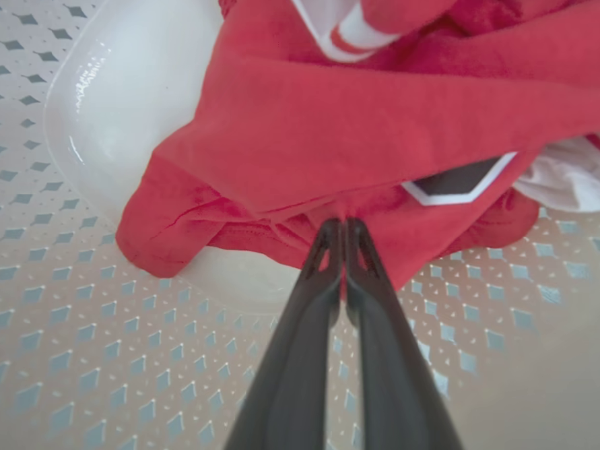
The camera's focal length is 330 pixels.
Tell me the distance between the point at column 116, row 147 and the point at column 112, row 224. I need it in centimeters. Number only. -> 4.4
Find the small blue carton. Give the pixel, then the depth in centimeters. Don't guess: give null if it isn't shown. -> null
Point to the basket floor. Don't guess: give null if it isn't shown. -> column 35, row 315
